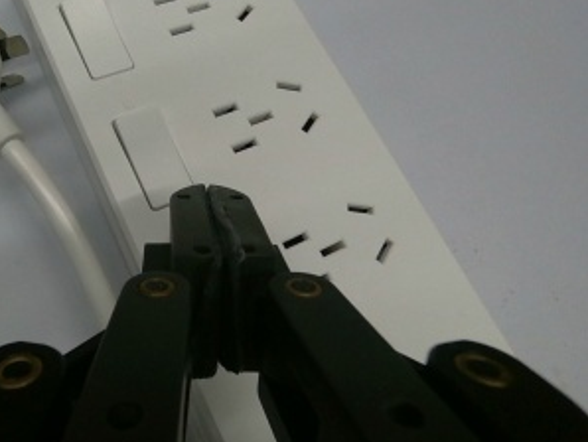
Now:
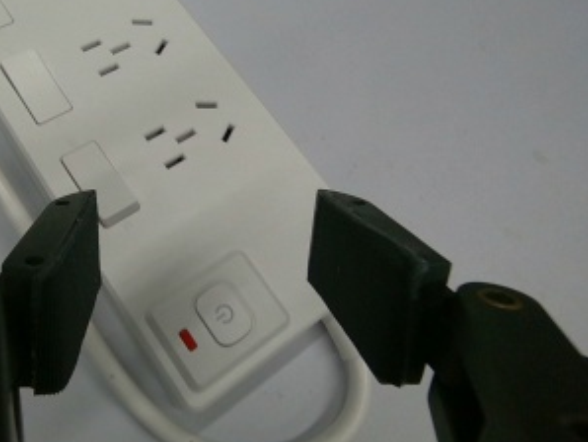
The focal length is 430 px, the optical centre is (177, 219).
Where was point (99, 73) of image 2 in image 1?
[233, 149]
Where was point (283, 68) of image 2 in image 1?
[431, 152]
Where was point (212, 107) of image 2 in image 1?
[367, 212]
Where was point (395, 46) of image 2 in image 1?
[567, 140]
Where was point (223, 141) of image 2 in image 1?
[379, 261]
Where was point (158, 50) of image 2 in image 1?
[306, 126]
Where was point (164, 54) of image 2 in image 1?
[313, 132]
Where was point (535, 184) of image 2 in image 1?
out of view
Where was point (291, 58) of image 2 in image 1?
[441, 140]
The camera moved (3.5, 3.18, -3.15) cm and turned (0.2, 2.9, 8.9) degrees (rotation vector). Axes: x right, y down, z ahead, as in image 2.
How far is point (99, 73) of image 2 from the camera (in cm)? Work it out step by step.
Same point in image 1: (233, 149)
Lens distortion: small
With the camera's turn undone = (233, 149) rotated by (-0.2, -2.9, -8.9) degrees = (200, 145)
Shift in x = 200 - 99 = 101 px
Pixels from centre = 200 - 177 = 23 px
Depth = (focal length * move right - pixels from centre * move ahead) / shift = (430 * 3.5 - 23 * (-3.15)) / 101 = (1505 - (-72.45)) / 101 = 1577.45 / 101 = 15.6 cm
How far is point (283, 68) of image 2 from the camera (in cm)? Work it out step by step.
Same point in image 1: (431, 152)
Lens distortion: small
With the camera's turn undone = (431, 152) rotated by (-0.2, -2.9, -8.9) degrees = (390, 120)
Shift in x = 390 - 283 = 107 px
Pixels from centre = 390 - 177 = 213 px
Depth = (focal length * move right - pixels from centre * move ahead) / shift = (430 * 3.5 - 213 * (-3.15)) / 107 = (1505 - (-670.95)) / 107 = 2175.95 / 107 = 20.3 cm
